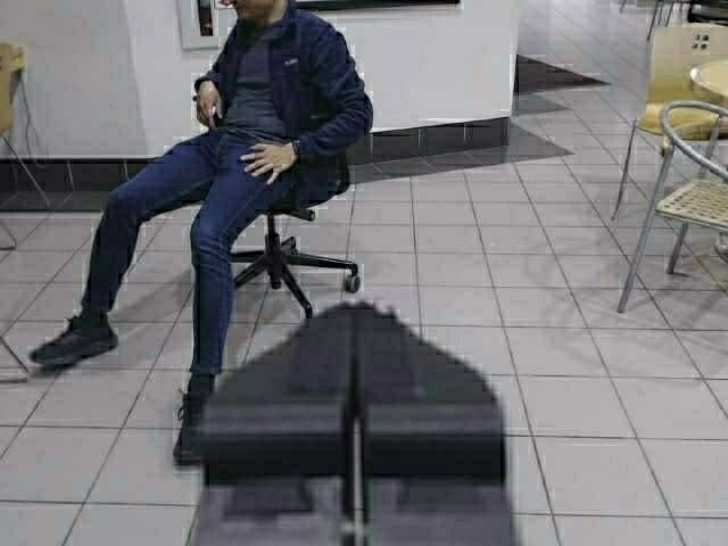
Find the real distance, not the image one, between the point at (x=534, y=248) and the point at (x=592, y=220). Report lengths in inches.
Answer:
16.2 inches
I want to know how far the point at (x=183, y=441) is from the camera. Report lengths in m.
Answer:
1.898 metres
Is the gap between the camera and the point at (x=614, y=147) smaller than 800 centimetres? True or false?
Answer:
true
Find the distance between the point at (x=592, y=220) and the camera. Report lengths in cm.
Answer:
321.6 centimetres
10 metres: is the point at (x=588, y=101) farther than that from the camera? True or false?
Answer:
false
